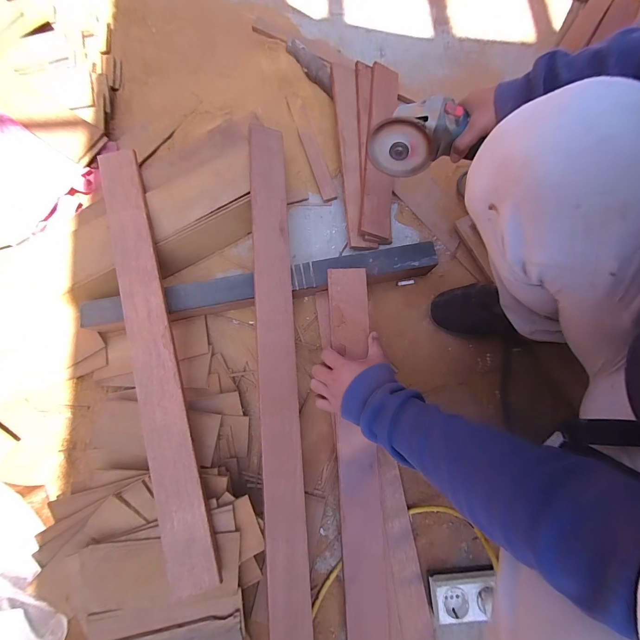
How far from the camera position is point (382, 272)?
0.56m

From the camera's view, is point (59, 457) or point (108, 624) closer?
point (108, 624)

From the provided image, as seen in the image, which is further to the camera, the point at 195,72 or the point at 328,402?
the point at 195,72

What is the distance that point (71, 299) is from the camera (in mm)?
549

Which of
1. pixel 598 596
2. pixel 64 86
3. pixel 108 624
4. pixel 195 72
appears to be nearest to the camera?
pixel 598 596

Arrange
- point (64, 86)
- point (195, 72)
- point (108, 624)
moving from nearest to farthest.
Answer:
point (108, 624) → point (64, 86) → point (195, 72)

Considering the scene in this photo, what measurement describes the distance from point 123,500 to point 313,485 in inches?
11.44

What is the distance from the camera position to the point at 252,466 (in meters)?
0.56

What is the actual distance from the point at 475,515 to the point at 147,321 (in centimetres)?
49.4

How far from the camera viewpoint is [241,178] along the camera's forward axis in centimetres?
57.7

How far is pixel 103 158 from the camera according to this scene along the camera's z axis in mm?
550

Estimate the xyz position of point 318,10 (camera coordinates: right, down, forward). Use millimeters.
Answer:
(-5, -870, 874)

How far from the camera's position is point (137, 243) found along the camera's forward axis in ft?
1.71

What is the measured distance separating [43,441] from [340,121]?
32.69 inches

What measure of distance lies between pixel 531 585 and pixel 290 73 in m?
0.90

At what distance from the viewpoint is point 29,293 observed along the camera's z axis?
59.8 centimetres

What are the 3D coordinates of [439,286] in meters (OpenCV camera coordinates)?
(0.239, -0.066, 0.621)

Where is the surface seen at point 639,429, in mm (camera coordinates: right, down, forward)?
(293, 100, 285)

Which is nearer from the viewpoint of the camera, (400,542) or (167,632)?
(167,632)

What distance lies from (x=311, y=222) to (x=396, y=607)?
2.281 ft

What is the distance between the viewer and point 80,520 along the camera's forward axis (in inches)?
17.66

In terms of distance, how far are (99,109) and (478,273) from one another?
83.6cm

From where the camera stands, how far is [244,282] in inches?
21.79
